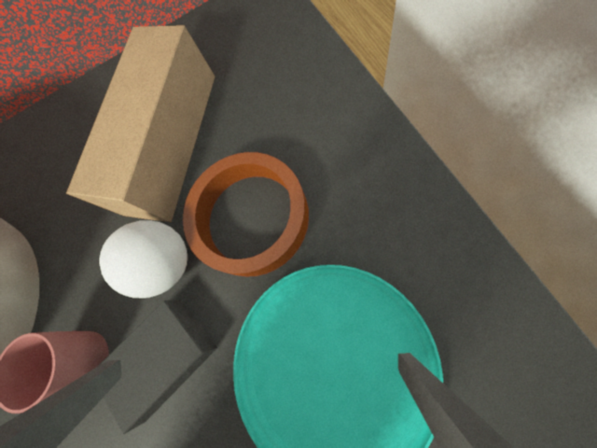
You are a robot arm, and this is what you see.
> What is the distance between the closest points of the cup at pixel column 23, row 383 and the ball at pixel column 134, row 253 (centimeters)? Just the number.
4.8
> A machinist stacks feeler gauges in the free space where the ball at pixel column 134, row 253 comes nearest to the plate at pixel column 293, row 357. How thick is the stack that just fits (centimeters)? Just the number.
5.9
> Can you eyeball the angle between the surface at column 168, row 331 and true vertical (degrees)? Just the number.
90
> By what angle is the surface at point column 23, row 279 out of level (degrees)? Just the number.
72
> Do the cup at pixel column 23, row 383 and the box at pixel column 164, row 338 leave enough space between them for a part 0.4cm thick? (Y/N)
Y.
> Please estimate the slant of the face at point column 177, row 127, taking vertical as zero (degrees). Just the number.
0
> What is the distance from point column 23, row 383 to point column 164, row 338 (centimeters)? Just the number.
10.7
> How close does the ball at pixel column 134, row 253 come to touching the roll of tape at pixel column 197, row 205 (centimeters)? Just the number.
0.4
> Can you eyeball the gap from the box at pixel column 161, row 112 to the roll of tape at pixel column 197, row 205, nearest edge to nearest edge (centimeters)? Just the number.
2.5
